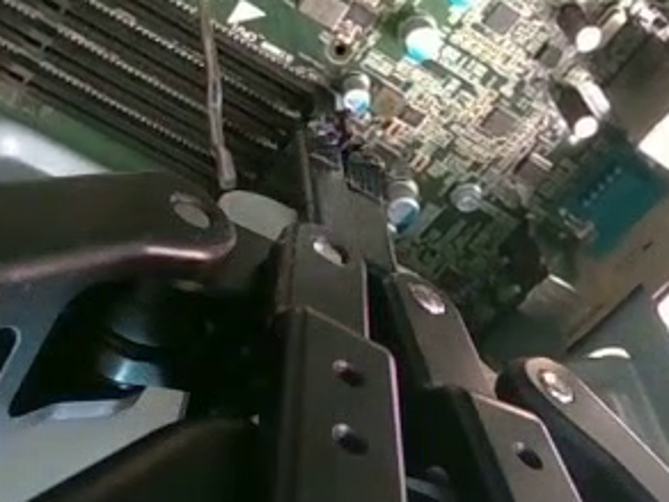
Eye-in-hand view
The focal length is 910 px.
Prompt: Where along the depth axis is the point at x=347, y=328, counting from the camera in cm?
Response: It's roughly 10.3 cm from the lens.

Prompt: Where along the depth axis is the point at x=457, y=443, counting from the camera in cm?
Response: It's roughly 9.7 cm from the lens.

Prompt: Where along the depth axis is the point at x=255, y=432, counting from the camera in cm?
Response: It's roughly 8.9 cm from the lens.

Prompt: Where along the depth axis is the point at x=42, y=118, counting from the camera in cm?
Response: It's roughly 21.7 cm from the lens.

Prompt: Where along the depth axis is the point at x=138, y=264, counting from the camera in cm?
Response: It's roughly 10.1 cm from the lens.

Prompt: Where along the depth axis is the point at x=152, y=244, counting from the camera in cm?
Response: It's roughly 10.3 cm from the lens.

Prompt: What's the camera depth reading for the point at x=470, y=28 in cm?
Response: Close to 21.0 cm.

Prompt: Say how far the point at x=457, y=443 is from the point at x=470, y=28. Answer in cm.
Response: Around 13.5 cm, point to point.

